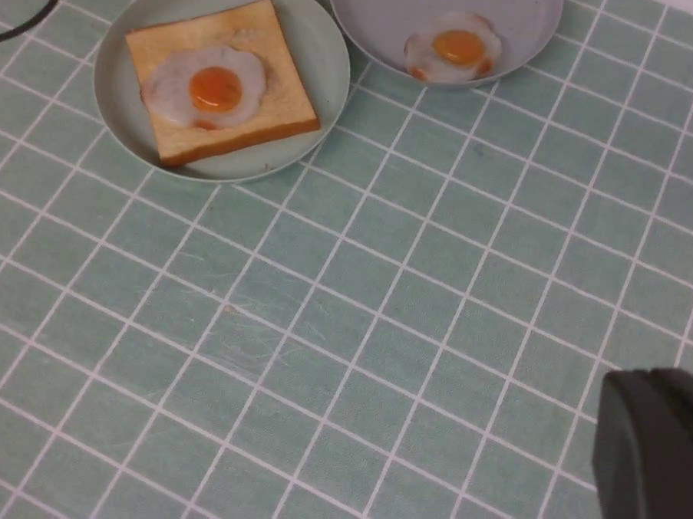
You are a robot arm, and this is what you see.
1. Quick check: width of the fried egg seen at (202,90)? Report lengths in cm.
about 9.0cm
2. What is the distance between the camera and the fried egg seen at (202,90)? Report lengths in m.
about 0.507m
